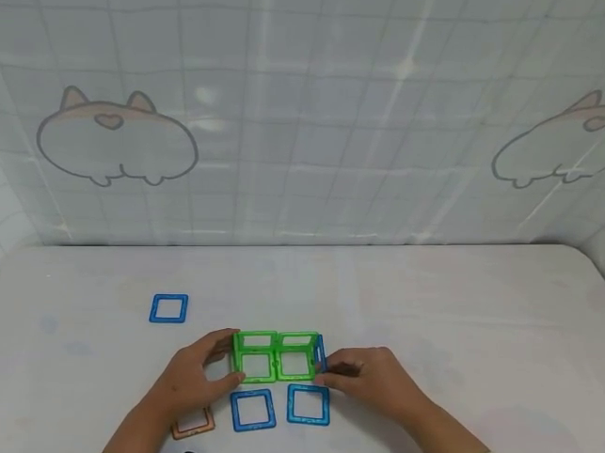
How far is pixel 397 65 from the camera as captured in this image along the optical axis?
50.5cm

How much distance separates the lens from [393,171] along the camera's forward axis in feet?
2.10

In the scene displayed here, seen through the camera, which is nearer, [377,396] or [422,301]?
[377,396]

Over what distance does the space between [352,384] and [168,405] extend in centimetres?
22.5

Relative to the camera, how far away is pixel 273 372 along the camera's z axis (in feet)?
1.96

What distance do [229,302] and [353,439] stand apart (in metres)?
0.27

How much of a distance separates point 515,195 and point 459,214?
0.08 m

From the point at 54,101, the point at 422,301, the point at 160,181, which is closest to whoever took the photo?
the point at 54,101

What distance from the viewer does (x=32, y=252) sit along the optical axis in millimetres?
715

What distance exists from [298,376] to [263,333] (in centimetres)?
8.1

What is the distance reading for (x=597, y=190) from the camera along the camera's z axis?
2.406 feet

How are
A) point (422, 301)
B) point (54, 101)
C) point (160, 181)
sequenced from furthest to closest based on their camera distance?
point (422, 301) > point (160, 181) > point (54, 101)

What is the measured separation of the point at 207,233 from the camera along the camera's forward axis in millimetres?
729

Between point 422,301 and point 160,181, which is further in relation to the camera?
point 422,301

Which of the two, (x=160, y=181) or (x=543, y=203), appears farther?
(x=543, y=203)

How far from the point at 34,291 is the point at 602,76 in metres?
0.83

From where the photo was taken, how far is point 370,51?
1.598 feet

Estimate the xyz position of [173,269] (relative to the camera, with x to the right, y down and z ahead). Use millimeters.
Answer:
(-220, 82, 719)

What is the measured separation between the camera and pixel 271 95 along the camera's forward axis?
52.0 cm

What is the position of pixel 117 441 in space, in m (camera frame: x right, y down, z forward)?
(-0.207, 0.269, 0.457)

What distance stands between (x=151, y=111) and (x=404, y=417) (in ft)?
1.60

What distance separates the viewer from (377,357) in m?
0.53

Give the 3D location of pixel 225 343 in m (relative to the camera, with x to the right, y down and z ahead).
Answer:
(-0.107, 0.180, 0.587)
